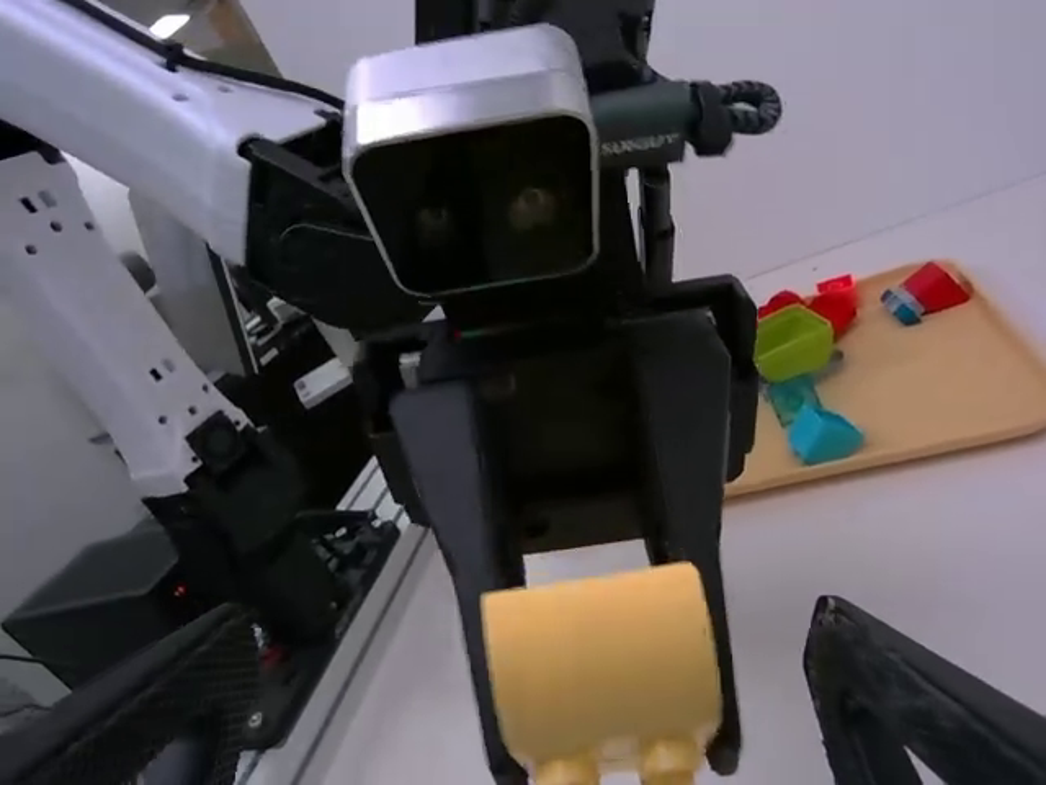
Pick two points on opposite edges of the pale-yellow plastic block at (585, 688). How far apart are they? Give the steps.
Actual span ≈ 3.3 cm
Edge pixels: (494, 703), (717, 668)
Span in the image = √((717 − 494)² + (703 − 668)²) = 226 px
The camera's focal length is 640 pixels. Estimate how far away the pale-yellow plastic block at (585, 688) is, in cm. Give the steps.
Distance from the camera = focal length × actual span / span in the image = 640 × 3.3 / 226 = 9.3 cm
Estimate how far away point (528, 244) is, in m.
0.13
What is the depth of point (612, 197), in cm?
13.9
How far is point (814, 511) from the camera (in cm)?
40.7
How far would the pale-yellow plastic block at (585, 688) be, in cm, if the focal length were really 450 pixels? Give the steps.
Distance from the camera = focal length × actual span / span in the image = 450 × 3.3 / 226 = 6.6 cm
